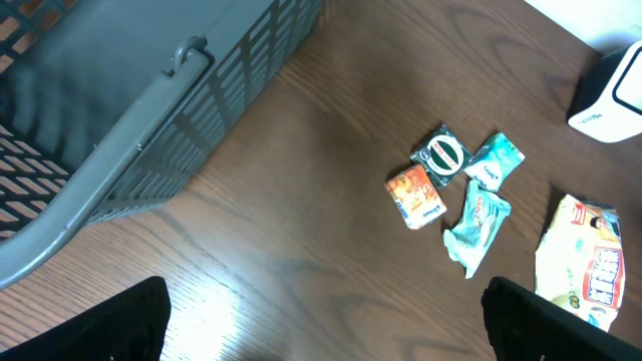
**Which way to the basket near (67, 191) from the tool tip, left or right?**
Looks like left.

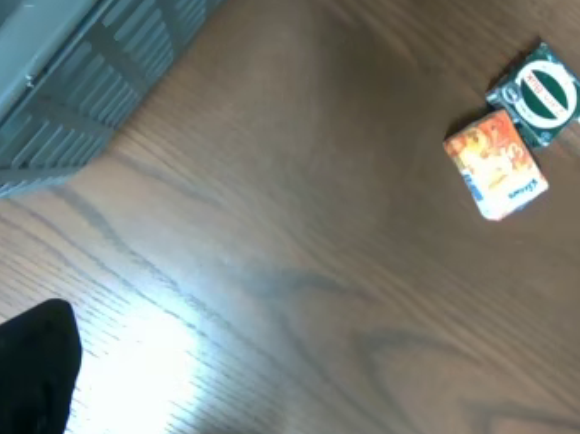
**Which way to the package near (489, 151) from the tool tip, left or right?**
Looks like right.

